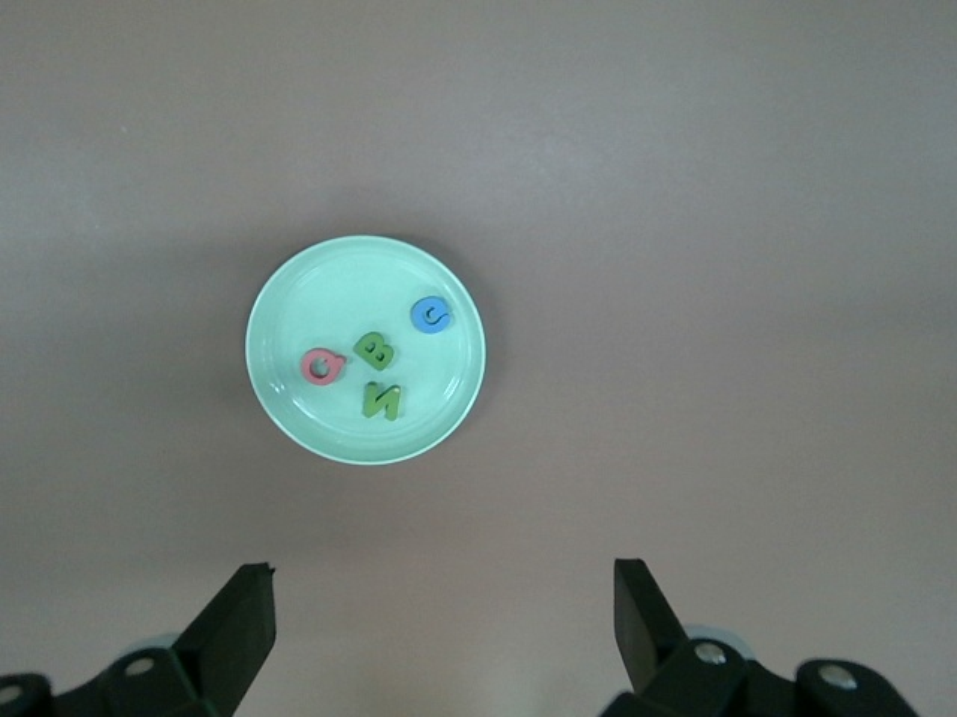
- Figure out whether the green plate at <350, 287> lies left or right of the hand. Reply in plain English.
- In this image, the green plate at <350, 287> sits on the gripper's left.
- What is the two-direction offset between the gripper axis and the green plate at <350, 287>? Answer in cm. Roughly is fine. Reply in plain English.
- In the tool frame, pointing the fingers straight at the green plate at <350, 287> calls for a shift of 10 cm left and 8 cm up.
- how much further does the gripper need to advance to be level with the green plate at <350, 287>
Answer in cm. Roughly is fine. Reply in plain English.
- Along the gripper's pointing direction, the green plate at <350, 287> lies ahead of the fingertips by 34 cm.
